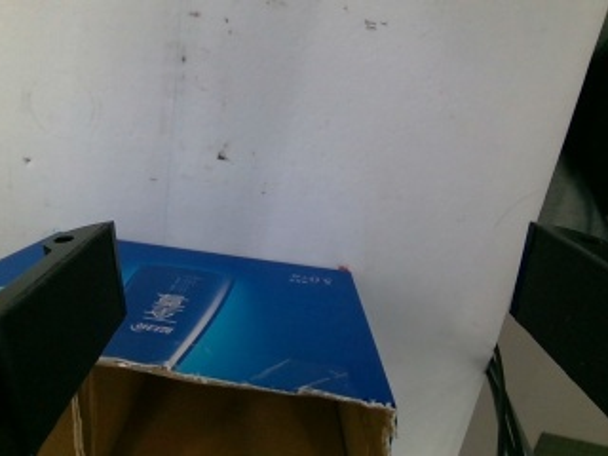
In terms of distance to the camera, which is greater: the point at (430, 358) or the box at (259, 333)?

the point at (430, 358)

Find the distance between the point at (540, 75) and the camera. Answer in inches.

around 12.3 in

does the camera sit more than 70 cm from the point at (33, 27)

nope

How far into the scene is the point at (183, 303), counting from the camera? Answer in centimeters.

around 25.3 cm

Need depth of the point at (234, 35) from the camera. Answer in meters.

around 0.297 m

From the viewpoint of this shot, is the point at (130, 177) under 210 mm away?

nope

